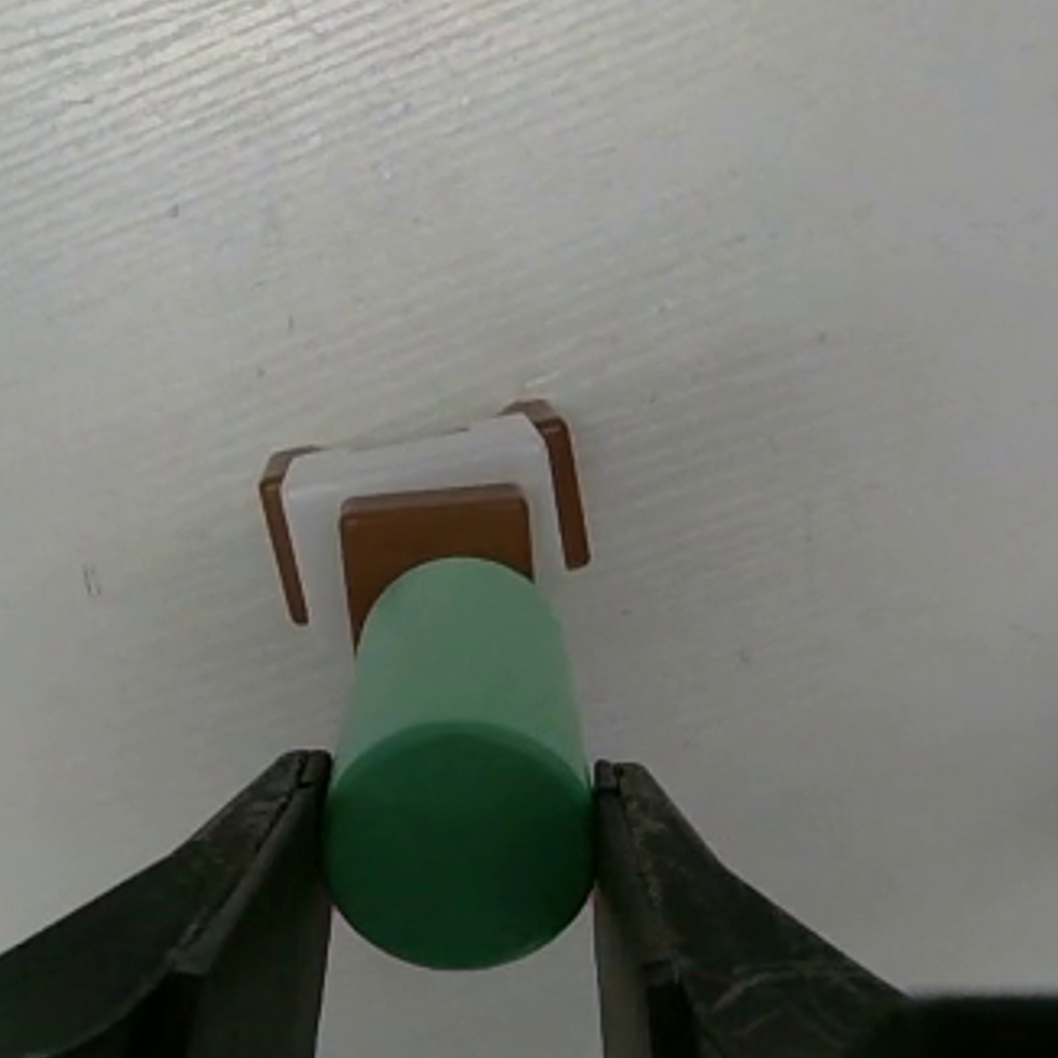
Input: Compared with the wood block tower, does the green cylinder at (x=452, y=748) have more room between it and the photo's top edge?
Output: Yes.
Input: Suppose the gripper picks items starting from the bottom of the frame and working up. Which of the wood block tower or the green cylinder at (x=452, y=748) does it pick second?
Output: The wood block tower.
Input: Rebuilding this photo as paper cutout layers, should the wood block tower be placed in front of the green cylinder at (x=452, y=748)?
Output: No.
